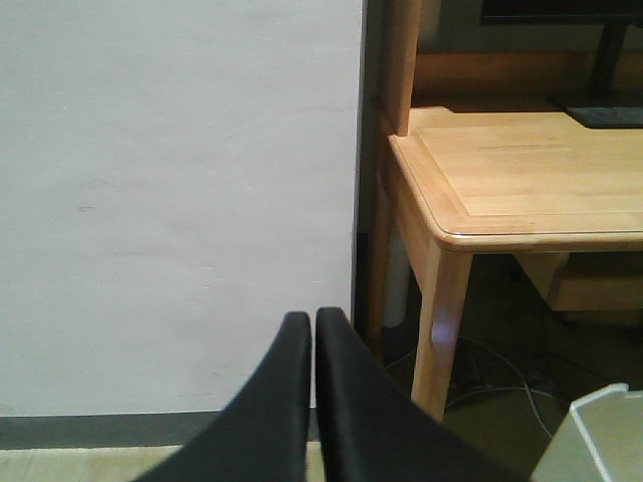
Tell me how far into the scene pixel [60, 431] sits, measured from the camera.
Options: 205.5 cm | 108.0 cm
108.0 cm
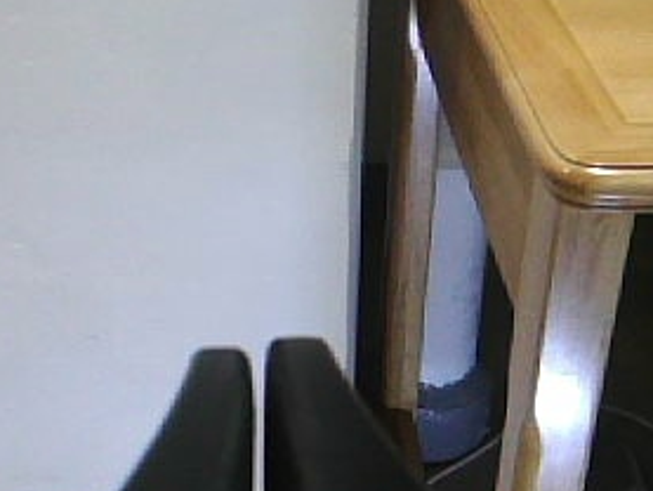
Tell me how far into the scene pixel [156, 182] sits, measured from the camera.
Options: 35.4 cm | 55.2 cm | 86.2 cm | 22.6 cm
86.2 cm
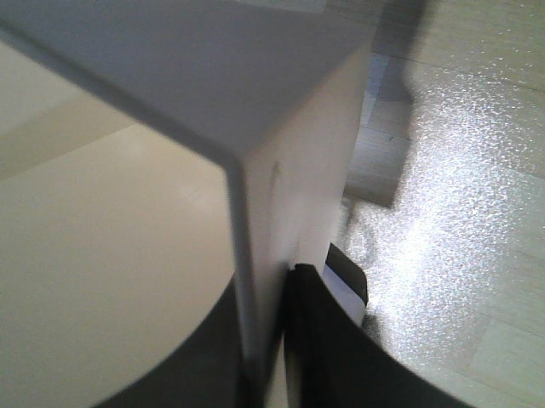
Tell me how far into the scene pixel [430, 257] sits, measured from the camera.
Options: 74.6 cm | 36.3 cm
74.6 cm
